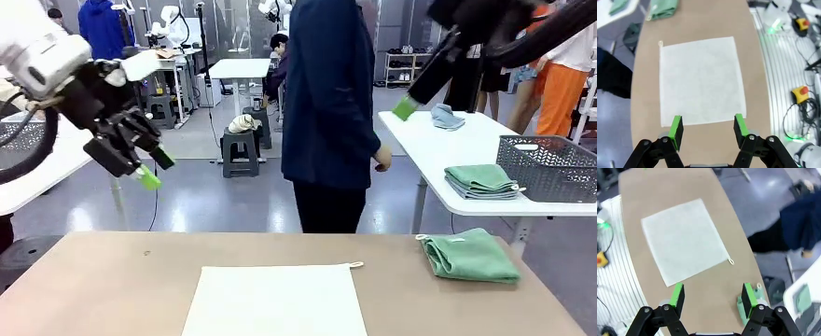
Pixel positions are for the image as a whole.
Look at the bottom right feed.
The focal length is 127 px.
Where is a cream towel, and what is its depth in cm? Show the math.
Location: (685, 239)
Edge pixels: (652, 254), (715, 227)
Apparent span = √((715 − 652)² + (254 − 227)²) = 69 px
True span ≈ 34.1 cm
Depth = focal length × true span / apparent span = 127 × 34.1 / 69 = 62.8 cm
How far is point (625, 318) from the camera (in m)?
0.576
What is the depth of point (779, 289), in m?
1.220
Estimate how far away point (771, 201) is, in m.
1.952
